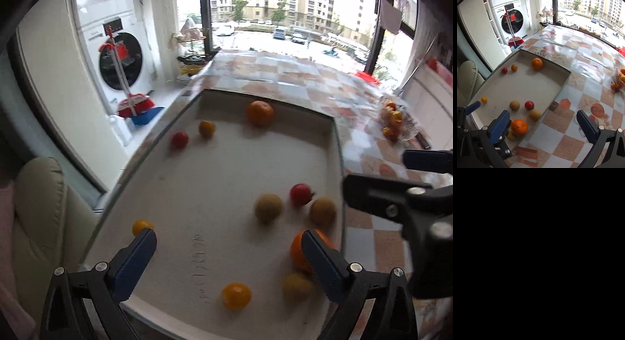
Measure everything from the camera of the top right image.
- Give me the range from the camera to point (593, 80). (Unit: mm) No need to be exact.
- 224 millimetres.
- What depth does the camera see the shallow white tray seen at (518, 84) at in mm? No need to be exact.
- 234 millimetres.
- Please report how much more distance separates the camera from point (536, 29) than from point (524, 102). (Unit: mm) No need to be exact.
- 1286 millimetres.
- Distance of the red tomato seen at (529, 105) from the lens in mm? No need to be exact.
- 183 millimetres.
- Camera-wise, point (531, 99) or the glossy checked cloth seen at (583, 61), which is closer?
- Point (531, 99).
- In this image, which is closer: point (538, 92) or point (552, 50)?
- Point (538, 92).
